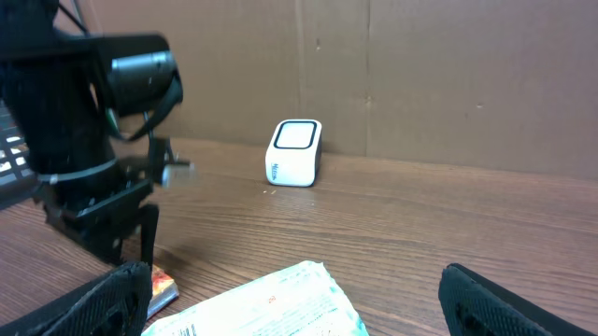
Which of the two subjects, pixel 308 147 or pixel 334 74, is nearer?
pixel 308 147

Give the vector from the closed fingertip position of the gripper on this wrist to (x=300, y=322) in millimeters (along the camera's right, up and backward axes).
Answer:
(2, -52, -72)

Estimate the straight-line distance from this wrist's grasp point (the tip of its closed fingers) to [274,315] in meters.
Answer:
0.097

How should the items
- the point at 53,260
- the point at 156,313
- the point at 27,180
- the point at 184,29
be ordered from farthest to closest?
the point at 184,29
the point at 27,180
the point at 53,260
the point at 156,313

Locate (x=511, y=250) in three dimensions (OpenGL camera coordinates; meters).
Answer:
(0.258, -0.101, -0.360)

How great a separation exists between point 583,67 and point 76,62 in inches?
24.82

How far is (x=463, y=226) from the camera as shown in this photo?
0.408 m

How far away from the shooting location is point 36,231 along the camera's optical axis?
471 millimetres

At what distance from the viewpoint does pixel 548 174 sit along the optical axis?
0.517 meters

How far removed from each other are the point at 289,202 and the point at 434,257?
0.753 feet

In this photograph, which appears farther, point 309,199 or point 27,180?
point 27,180

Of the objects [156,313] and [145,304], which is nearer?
[145,304]

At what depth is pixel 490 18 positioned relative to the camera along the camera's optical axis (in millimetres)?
464

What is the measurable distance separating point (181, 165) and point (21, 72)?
0.486 feet

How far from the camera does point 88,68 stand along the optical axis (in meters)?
0.236

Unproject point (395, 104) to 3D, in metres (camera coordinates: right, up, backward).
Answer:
(0.190, 0.120, -0.578)

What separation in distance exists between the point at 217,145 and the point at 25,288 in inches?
19.11

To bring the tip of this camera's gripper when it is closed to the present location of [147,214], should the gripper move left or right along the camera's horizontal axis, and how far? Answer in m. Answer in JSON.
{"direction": "left", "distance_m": 0.138}

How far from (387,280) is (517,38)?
0.421 m

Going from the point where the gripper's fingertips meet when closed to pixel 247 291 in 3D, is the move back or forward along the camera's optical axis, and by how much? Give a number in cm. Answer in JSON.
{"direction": "forward", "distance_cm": 10.2}

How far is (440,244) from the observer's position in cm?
38.0

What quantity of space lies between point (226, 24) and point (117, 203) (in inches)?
21.12

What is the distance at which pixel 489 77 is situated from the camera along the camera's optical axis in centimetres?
49.6

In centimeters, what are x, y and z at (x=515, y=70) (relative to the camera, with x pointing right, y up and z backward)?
(34.8, 15.3, -47.7)

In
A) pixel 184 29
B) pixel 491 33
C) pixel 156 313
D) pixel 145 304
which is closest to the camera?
pixel 145 304

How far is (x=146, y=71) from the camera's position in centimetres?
25.6

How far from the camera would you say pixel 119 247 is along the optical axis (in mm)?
264
